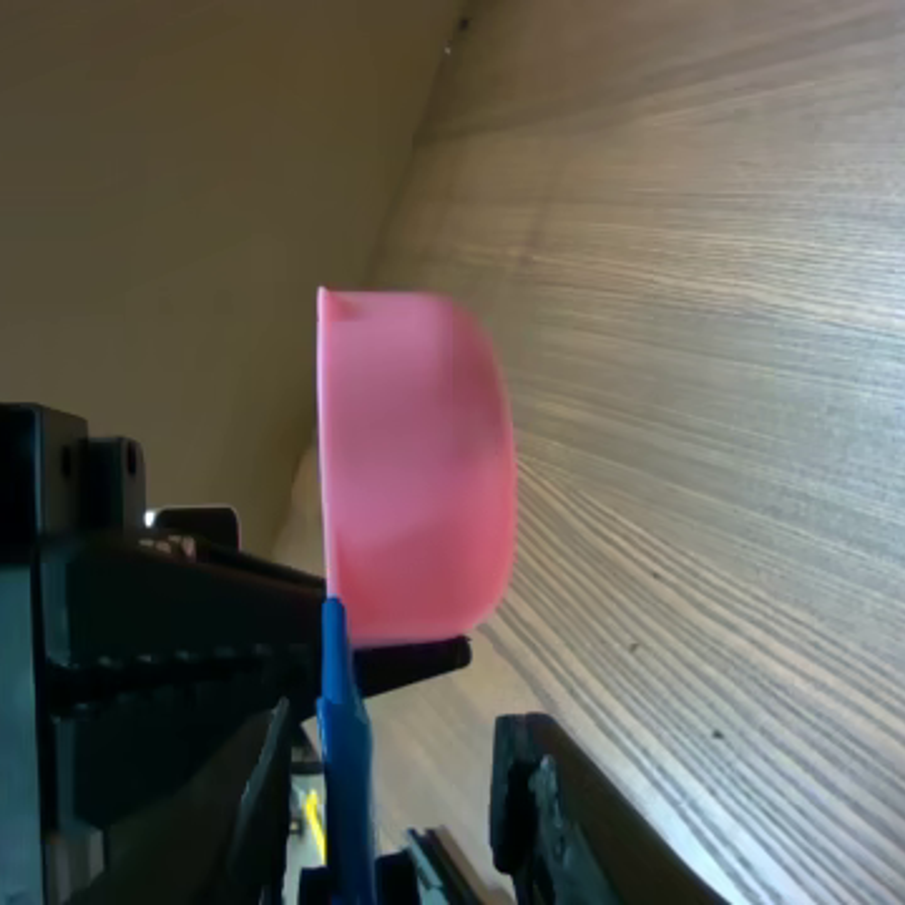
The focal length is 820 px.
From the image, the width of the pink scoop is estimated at 0.034 m.
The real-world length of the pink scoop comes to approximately 0.063 m.
